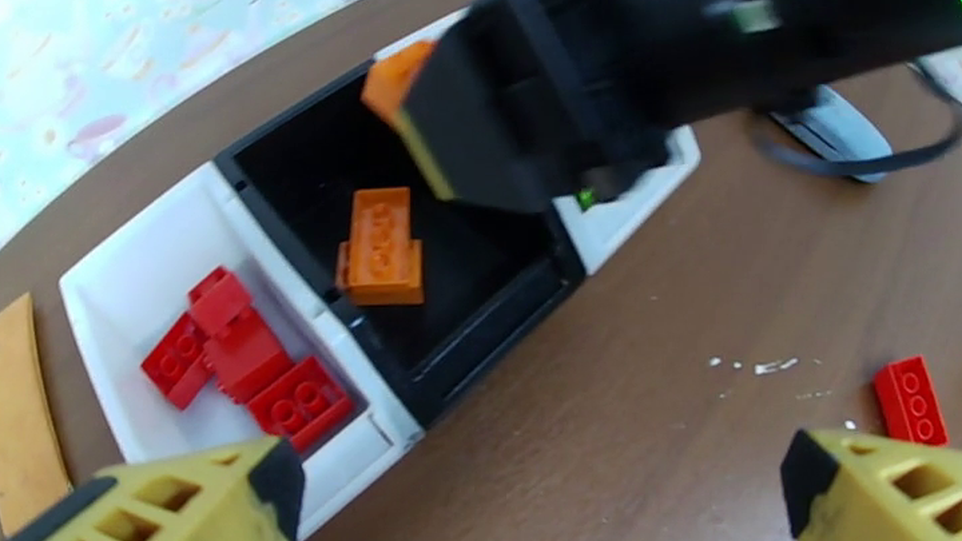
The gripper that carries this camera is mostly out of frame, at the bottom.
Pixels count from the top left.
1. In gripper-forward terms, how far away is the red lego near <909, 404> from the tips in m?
0.118m.
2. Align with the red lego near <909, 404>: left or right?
Right.
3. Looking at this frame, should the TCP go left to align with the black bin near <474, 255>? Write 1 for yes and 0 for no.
1
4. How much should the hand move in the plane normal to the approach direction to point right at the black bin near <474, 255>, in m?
Left by 0.034m and down by 0.095m.
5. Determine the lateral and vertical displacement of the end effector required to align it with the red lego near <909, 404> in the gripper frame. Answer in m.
Right by 0.227m and down by 0.139m.
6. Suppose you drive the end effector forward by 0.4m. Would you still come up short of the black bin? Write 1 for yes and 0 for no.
0
